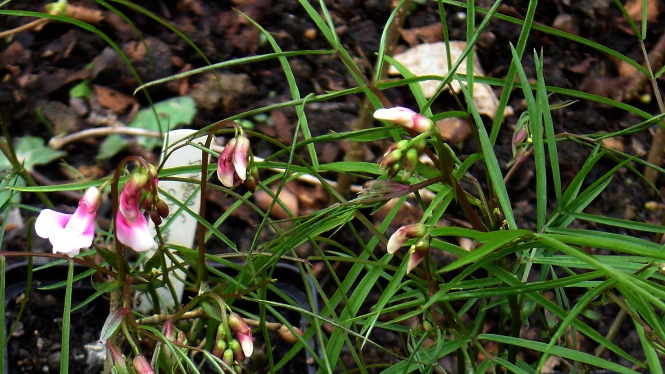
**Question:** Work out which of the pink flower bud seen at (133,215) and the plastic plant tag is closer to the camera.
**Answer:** the pink flower bud

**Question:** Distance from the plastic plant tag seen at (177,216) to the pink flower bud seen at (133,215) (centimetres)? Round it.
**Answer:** about 12 cm

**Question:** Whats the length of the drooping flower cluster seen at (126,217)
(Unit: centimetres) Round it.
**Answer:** about 3 cm

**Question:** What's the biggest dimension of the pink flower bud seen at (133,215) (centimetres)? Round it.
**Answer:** about 2 cm

